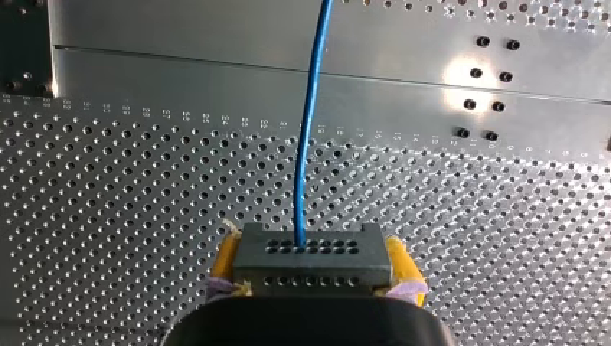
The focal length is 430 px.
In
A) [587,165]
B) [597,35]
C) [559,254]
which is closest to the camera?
[597,35]

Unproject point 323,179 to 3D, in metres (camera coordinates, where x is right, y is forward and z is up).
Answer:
(0.017, 0.467, 0.006)

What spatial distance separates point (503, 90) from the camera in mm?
439

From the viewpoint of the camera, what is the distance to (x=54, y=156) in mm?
455

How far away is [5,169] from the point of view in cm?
46.0

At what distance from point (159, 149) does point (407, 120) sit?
25.9cm

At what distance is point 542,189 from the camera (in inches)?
18.62

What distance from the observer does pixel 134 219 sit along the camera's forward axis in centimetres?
47.8

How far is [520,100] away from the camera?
0.442 metres

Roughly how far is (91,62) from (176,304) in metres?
0.281

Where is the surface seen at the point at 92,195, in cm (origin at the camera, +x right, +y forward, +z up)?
(-23.1, 46.9, -1.1)

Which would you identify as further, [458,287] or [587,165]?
[458,287]

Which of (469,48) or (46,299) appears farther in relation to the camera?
(46,299)

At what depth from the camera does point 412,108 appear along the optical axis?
44.4cm

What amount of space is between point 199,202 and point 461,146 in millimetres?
287

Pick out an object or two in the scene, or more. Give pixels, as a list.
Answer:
- blue cable (307,123)
- dark grey connector (310,270)

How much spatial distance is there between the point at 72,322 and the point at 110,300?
5.6 cm

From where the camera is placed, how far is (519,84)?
437 millimetres
